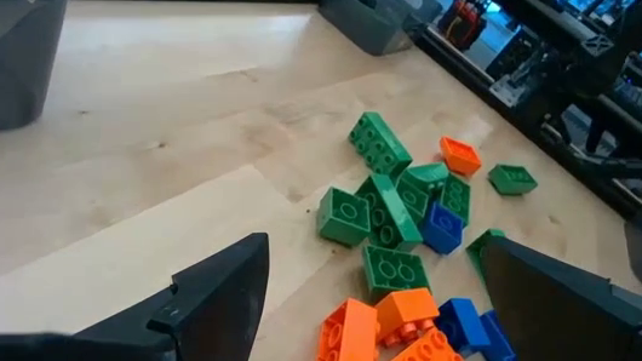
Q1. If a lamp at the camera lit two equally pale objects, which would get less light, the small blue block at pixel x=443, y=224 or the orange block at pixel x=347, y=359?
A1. the small blue block

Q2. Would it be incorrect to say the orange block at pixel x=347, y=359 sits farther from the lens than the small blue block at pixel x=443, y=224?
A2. yes

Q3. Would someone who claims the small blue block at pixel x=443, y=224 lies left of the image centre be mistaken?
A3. yes

